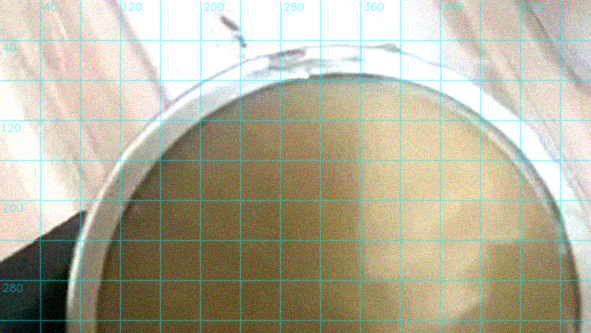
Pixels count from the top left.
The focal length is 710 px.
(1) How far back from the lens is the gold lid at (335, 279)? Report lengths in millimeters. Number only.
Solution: 77
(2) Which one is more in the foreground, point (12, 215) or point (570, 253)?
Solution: point (570, 253)
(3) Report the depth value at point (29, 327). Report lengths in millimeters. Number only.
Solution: 71
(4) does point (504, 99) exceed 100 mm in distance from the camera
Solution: yes
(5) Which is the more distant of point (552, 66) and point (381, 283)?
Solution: point (552, 66)
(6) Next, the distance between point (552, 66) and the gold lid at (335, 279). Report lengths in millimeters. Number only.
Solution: 149
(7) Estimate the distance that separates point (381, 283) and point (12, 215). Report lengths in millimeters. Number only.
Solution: 131
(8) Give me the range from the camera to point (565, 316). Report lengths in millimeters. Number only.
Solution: 80
